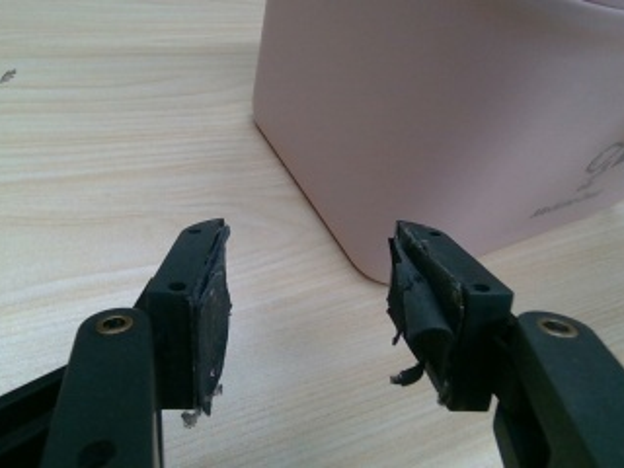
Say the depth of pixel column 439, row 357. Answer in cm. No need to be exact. About 8cm.
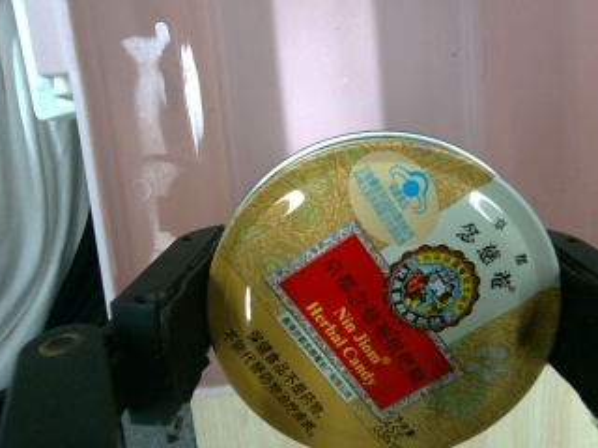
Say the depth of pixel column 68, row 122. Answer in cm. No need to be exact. About 27cm.
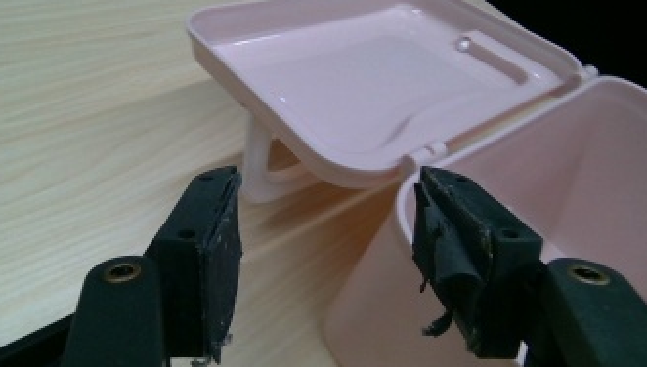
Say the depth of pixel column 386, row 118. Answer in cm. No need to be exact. About 25cm.
